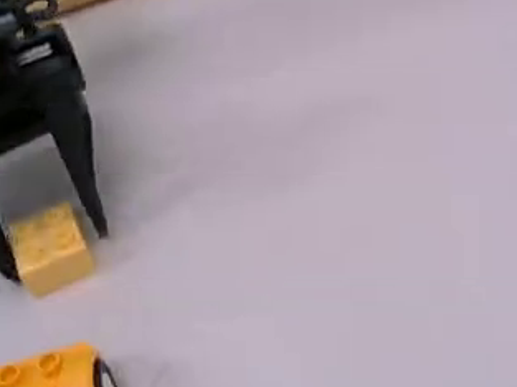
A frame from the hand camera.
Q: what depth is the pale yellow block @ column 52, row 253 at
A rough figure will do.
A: 31 cm.
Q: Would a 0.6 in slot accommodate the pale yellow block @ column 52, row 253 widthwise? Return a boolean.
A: False
